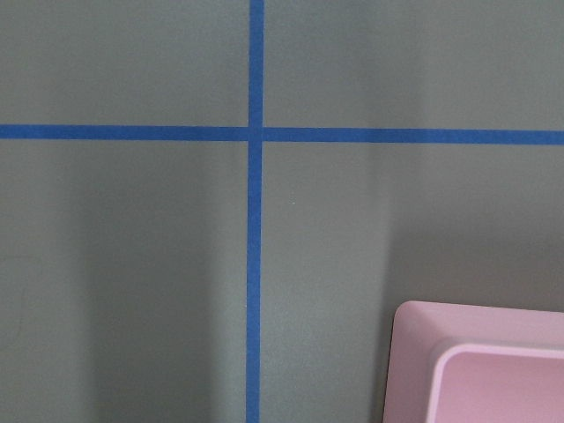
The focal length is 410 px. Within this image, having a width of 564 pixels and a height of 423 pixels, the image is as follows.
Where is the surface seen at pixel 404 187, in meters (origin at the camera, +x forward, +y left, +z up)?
(0.290, -0.086, 0.016)

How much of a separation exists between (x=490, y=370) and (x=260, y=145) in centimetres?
23.5

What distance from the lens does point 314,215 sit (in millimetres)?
291

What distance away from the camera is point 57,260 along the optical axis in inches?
11.51

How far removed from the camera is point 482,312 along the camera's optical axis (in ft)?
0.89

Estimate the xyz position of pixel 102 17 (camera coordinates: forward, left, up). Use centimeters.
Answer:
(27.8, 12.3, 13.2)

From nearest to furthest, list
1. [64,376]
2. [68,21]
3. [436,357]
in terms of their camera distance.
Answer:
[436,357] < [68,21] < [64,376]

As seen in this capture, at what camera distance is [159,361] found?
0.983 ft

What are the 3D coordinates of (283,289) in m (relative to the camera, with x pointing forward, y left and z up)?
(0.296, 0.000, -0.058)

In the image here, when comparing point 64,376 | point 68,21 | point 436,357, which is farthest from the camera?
point 64,376

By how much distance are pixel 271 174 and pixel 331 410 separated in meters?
0.18

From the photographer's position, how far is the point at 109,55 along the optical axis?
0.919ft

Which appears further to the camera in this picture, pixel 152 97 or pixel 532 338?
pixel 152 97

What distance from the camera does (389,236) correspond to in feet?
0.96

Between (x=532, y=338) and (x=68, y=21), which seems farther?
(x=68, y=21)

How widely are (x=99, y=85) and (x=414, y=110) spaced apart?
0.22 metres

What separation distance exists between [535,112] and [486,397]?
8.29 inches

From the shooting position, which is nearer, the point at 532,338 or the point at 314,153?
the point at 532,338

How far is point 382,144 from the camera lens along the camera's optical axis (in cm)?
28.7

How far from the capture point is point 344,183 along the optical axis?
0.29 meters

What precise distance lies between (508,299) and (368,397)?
12.6 centimetres

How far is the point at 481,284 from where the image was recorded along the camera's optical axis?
0.30 m

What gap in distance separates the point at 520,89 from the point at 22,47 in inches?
13.65
